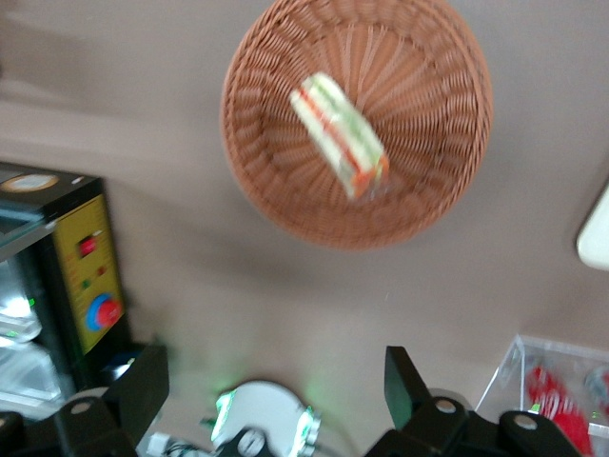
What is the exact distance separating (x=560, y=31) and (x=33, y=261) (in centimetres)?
65.9

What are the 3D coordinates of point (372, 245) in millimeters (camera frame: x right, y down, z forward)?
(82, 15, 461)

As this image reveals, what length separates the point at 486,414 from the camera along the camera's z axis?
2.082 feet

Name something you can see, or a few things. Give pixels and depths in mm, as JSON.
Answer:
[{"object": "yellow control box", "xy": [83, 276], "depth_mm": 526}, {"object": "sandwich", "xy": [338, 135], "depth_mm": 365}, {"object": "basket", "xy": [276, 189], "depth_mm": 476}]

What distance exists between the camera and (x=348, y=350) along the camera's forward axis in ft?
2.047

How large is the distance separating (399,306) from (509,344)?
181 mm

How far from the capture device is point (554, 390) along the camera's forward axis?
0.492 meters

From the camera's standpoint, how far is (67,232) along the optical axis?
0.482m

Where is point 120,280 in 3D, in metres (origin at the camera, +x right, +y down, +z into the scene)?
(-0.322, 0.081, 0.634)

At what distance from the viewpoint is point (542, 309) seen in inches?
20.80

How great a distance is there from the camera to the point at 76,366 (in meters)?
0.557

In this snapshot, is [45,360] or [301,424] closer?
[45,360]

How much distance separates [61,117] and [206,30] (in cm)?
25.1

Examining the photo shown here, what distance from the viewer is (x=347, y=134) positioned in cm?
36.0

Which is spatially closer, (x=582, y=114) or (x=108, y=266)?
(x=582, y=114)

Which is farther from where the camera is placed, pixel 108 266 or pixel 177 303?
pixel 177 303

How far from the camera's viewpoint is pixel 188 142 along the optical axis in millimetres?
501

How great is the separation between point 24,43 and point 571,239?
75.0 centimetres
